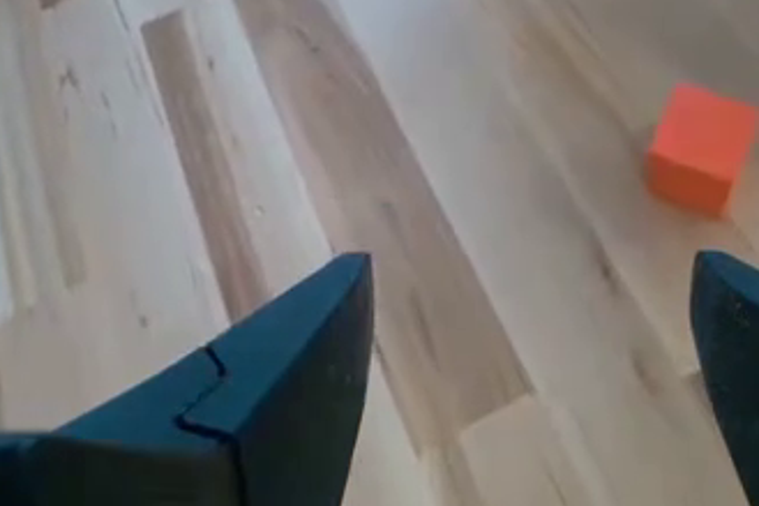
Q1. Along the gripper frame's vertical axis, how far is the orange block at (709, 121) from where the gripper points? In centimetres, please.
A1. Down 2.1 cm.

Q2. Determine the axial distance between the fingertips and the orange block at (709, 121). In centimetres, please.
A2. About 14.0 cm.

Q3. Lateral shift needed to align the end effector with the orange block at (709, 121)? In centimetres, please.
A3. Right 6.8 cm.

